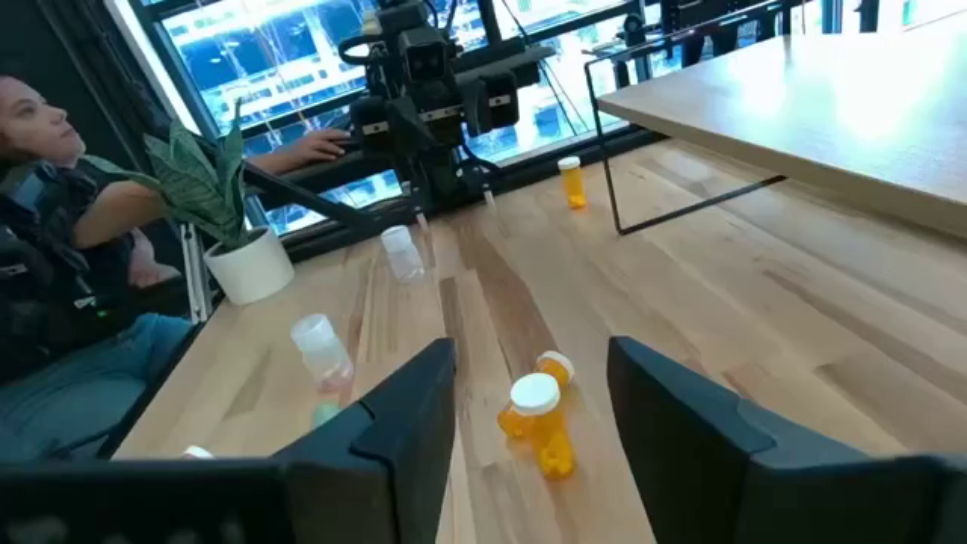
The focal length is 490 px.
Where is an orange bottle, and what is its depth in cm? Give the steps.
Position in the image: (535, 393)
Endpoints: (525, 433), (564, 420)
Apparent size = sqrt((564 - 525)**2 + (433 - 420)**2) = 41 px
Actual size ~ 2.3 cm
Distance from the camera = focal length * actual size / apparent size = 490 * 2.3 / 41 = 27.5 cm
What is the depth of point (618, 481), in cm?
27.3
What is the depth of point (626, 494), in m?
0.265
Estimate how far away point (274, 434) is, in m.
0.396
